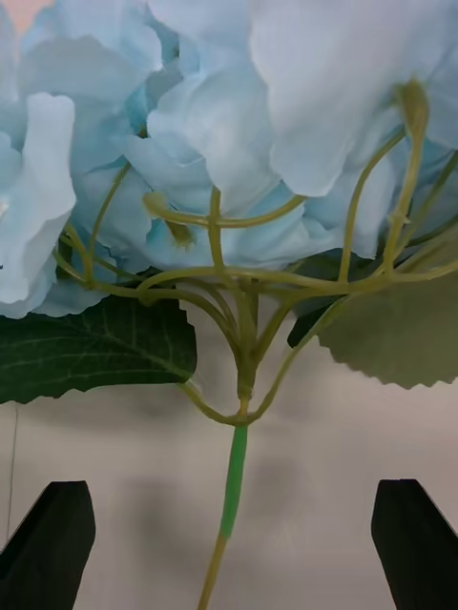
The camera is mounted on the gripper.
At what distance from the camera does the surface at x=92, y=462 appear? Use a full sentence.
The picture puts the surface at x=92, y=462 at a depth of 0.133 meters.

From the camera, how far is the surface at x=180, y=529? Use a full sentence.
Relative to the camera, the surface at x=180, y=529 sits at a depth of 0.134 meters.

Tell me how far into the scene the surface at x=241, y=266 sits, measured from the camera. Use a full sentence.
The surface at x=241, y=266 is at a depth of 0.076 meters.

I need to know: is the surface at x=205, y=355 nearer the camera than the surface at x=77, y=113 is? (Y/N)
N

